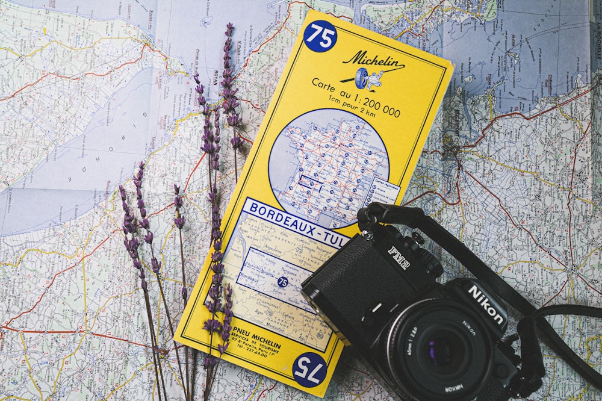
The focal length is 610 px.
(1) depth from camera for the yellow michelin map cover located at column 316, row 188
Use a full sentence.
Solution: The camera is separated from the yellow michelin map cover located at column 316, row 188 by 440 mm.
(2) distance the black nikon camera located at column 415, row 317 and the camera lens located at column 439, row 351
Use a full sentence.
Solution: From the black nikon camera located at column 415, row 317 to the camera lens located at column 439, row 351 it is 27 mm.
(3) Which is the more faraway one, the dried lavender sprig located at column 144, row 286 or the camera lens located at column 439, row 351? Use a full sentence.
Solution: Measured from the camera, the farther of the dried lavender sprig located at column 144, row 286 and the camera lens located at column 439, row 351 is the dried lavender sprig.
